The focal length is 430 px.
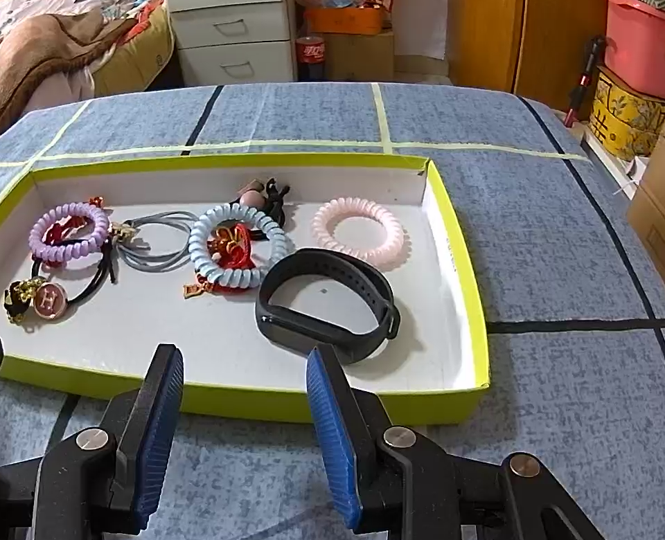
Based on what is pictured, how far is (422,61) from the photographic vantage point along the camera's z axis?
164.8 cm

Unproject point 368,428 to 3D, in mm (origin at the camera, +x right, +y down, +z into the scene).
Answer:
(9, 34, 88)

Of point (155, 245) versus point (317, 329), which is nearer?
point (317, 329)

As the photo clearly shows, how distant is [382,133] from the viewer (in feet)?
1.06

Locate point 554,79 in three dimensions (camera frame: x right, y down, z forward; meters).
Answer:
(0.591, -0.461, 0.903)

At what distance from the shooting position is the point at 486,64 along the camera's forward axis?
1.07 metres

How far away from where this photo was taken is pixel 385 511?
0.230ft

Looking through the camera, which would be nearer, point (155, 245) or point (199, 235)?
point (199, 235)

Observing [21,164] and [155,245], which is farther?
[21,164]

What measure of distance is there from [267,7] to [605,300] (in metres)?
1.26

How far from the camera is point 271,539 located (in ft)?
0.43

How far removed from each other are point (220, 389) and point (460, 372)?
0.331ft

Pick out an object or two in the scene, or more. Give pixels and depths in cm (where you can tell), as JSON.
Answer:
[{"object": "blue coil band", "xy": [238, 247]}, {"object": "purple coil band", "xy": [70, 233]}, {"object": "pink coil band", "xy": [359, 230]}, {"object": "black wristband", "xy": [328, 306], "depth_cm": 20.6}]

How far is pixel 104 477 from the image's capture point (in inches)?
2.58

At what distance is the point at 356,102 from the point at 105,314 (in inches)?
10.73

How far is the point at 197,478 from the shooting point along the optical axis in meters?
0.15

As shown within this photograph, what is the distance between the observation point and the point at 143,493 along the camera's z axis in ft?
0.21

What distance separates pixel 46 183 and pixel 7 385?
156 mm
